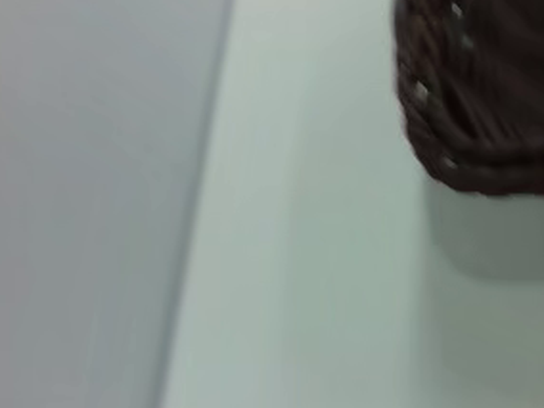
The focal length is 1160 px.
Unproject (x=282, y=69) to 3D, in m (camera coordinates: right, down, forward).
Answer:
(0.005, -0.061, 0.539)

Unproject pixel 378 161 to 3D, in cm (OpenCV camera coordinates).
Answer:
(4.4, -1.7, 48.4)

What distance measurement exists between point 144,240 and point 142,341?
0.044 m

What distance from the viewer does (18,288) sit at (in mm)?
446

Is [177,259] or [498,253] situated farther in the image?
[177,259]

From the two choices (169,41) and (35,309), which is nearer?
(35,309)

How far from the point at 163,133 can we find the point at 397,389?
16.9 centimetres

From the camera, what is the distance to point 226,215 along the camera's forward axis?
0.522 meters

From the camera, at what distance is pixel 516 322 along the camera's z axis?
41.7 centimetres

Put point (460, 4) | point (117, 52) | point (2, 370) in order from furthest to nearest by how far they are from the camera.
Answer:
point (117, 52), point (2, 370), point (460, 4)

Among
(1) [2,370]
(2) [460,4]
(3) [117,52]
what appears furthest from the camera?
(3) [117,52]

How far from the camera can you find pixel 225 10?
0.577 metres

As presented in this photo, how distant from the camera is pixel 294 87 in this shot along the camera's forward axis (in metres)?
0.529

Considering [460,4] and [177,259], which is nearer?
[460,4]

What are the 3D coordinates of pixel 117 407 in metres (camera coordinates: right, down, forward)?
(-0.064, 0.085, 0.485)

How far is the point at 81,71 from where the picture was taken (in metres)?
0.490

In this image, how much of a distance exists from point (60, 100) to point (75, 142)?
1.8 centimetres

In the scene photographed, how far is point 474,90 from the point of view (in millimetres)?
362

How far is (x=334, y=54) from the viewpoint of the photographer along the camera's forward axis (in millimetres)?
523

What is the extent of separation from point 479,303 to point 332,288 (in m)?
0.068

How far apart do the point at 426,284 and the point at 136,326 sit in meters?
0.131

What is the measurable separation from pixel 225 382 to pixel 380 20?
0.171 meters

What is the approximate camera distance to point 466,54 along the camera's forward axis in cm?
36.6
